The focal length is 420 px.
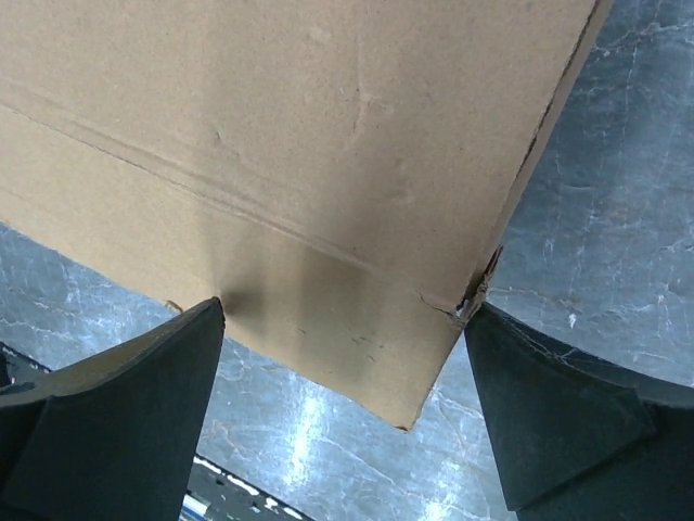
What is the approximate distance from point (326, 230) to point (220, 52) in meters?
0.056

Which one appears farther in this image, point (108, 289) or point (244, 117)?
point (108, 289)

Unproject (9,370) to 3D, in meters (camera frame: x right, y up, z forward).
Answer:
(-0.310, -0.100, 0.385)

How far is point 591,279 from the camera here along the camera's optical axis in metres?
0.176

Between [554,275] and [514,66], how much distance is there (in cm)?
11.5

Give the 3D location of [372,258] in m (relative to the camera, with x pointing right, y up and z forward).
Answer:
(0.007, 0.001, 0.118)

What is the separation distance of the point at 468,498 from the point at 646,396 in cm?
20.2

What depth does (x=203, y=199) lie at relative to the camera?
13.3cm

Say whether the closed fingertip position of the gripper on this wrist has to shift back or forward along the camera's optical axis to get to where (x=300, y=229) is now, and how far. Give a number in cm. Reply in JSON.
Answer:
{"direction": "back", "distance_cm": 2.6}

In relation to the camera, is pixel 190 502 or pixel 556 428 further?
pixel 190 502

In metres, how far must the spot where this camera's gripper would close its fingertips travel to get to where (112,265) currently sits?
0.095

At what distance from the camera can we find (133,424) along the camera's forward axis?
87 mm

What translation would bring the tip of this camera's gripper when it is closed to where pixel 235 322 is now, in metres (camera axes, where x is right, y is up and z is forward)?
(-0.038, -0.005, 0.004)

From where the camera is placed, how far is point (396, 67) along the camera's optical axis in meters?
0.100

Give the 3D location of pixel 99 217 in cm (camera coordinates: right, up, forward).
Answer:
(-9.3, 1.7, 15.8)

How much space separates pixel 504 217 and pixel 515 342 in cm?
3.1

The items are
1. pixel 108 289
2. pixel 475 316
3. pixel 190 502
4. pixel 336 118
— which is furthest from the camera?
pixel 190 502

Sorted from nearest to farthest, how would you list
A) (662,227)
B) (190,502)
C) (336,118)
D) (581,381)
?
(581,381), (336,118), (662,227), (190,502)

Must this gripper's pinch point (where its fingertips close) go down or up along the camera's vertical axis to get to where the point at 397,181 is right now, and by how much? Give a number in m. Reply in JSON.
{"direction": "up", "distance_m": 0.037}

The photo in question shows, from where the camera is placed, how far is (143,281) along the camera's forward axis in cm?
16.4

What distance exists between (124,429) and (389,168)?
8.3cm

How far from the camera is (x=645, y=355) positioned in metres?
0.177

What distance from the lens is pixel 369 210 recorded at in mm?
113

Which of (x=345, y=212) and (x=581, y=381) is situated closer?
(x=581, y=381)

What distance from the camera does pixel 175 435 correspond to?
107 millimetres

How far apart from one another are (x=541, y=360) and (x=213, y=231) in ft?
0.334

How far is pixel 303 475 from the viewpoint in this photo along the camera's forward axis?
0.919 feet
